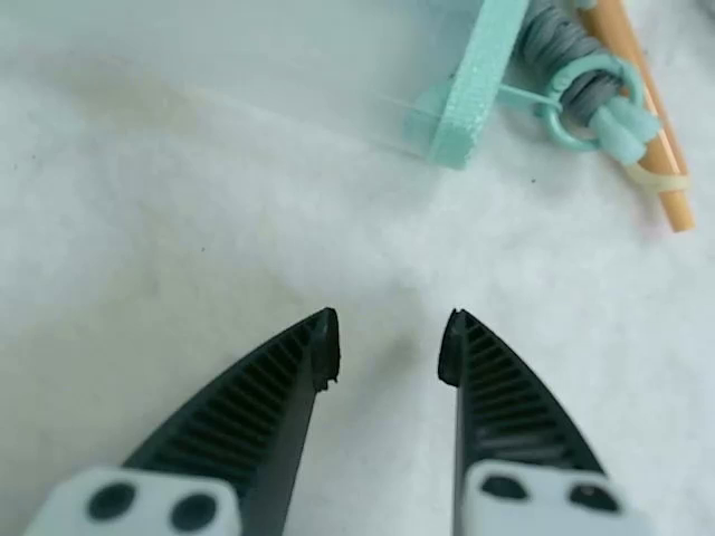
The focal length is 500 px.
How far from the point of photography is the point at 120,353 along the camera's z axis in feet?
0.480

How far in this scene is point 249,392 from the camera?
0.328 ft

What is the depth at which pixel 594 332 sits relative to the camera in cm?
14.3

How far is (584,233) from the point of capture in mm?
145

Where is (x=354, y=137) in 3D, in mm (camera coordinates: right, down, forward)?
(-4, -39, 149)

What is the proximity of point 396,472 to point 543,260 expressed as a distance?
0.073 m

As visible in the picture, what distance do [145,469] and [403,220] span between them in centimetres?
9.4

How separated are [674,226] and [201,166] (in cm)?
13.6

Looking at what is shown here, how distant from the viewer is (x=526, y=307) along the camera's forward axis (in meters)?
0.144

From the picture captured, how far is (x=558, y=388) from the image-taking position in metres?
0.142

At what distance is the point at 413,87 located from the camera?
0.489 ft

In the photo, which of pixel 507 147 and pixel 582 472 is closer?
pixel 582 472

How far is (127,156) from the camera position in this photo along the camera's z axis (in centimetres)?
15.0

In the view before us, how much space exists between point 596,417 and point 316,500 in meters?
0.082

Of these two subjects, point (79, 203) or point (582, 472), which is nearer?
point (582, 472)

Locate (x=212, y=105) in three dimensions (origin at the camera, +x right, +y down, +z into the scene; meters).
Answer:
(-0.046, -0.049, 0.151)

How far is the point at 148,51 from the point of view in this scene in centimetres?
15.3

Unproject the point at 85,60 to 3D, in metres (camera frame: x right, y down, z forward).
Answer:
(-0.086, -0.063, 0.153)

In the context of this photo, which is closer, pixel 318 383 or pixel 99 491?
pixel 99 491

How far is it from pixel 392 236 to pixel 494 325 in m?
0.039

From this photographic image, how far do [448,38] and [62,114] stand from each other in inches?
4.63
